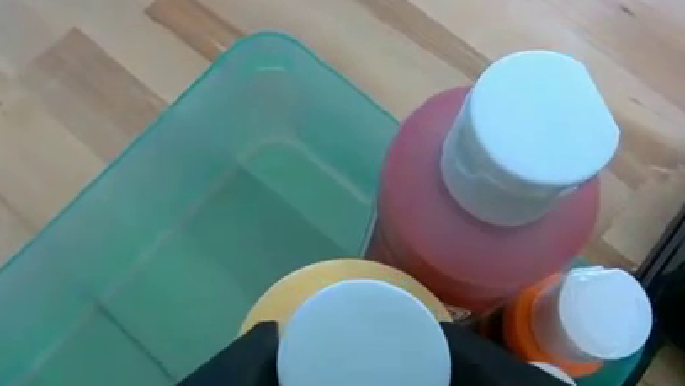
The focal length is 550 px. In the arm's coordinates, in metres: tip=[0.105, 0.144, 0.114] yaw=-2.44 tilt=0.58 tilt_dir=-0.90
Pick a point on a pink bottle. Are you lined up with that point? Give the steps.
Pink bottle: pixel (504, 147)
Going straight down, the gripper lands at: (368, 352)
Gap right in the picture ≈ 0.020 m
Gap up in the picture ≈ 0.033 m
Picture right, in the arm's axes = (cos(yaw), sin(yaw)) = (cos(-2.44), sin(-2.44)) = (-0.764, -0.645)
Picture up, in the arm's axes = (-sin(yaw), cos(yaw)) = (0.645, -0.764)
Move = gap right × picture right + gap up × picture up = 0.020 × (-0.764, -0.645) + 0.033 × (0.645, -0.764) = (0.006, -0.038) m
New position = tip + move = (0.105, 0.144) + (0.006, -0.038) = (0.111, 0.106) m
Length of the move = √(0.006² + (-0.038)²) = 0.038 m
Lined up (within 0.02 m)? 0.038 ≥ 0.02, so no
